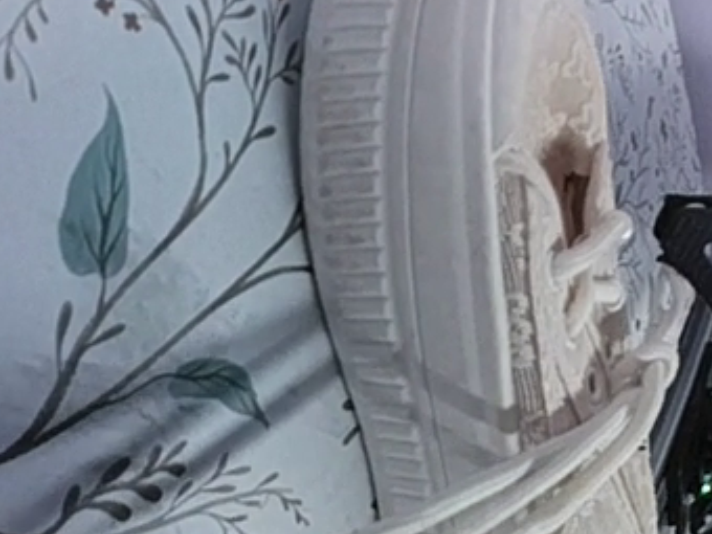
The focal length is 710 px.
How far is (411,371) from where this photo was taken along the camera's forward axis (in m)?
0.149

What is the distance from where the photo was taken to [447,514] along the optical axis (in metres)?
0.113

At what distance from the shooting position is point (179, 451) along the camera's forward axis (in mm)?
126

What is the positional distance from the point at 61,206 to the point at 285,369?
62mm

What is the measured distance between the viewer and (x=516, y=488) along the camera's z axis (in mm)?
126

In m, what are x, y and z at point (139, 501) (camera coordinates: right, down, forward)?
(-0.038, 0.042, 0.118)

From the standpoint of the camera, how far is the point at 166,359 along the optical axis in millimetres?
125

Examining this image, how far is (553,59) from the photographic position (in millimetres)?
167

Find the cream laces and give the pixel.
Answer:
(528, 480)

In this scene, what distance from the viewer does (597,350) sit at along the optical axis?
16.2 cm

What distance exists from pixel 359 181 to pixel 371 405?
2.04 inches

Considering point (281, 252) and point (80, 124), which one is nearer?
point (80, 124)

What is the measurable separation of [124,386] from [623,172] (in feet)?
1.061

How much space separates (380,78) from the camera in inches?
5.45

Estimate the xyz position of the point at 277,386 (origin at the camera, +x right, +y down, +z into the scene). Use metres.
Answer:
(-0.016, 0.025, 0.148)

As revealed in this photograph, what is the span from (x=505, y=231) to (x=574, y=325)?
1.28 inches

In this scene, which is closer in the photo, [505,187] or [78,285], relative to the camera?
[78,285]
